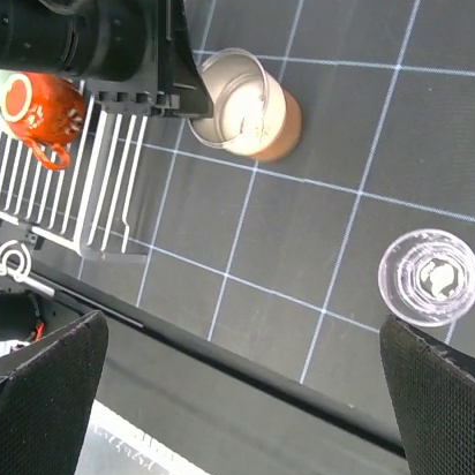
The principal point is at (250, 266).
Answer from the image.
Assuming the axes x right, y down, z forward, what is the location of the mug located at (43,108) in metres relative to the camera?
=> [-0.214, -0.163, 0.463]
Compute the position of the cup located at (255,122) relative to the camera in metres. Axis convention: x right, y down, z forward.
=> [0.004, -0.115, 0.360]
